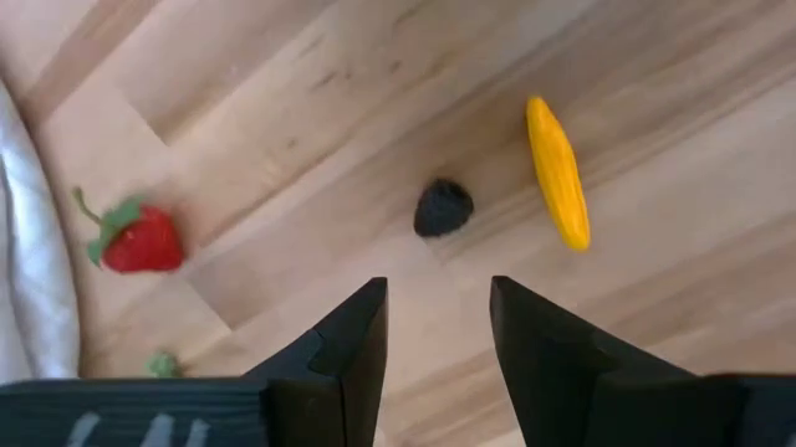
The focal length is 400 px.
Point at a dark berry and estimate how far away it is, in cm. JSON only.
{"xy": [443, 207], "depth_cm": 16.4}
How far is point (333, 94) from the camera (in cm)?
17.1
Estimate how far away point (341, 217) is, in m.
0.191
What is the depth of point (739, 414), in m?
0.036
